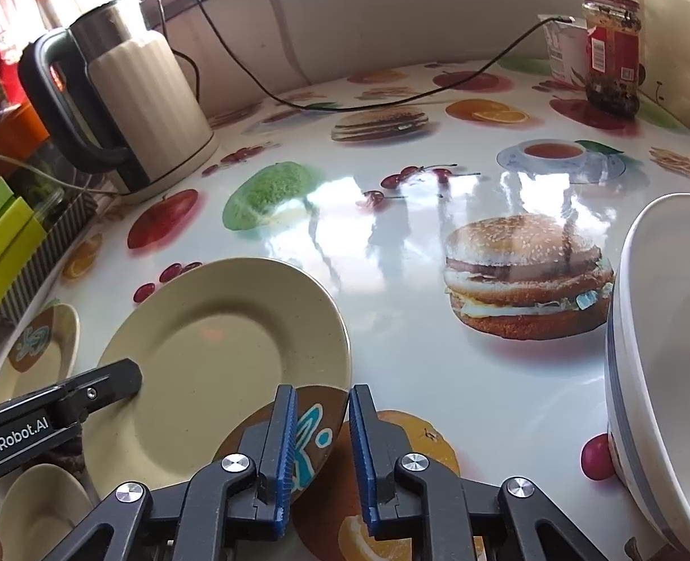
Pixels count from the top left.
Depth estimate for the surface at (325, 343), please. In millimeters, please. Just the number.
137
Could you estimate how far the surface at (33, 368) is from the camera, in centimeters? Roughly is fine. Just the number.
20
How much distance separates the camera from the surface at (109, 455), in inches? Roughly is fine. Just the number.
5
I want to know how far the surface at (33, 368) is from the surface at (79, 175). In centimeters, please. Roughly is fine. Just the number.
39
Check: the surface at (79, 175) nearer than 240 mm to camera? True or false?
false
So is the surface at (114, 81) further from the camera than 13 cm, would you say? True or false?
true
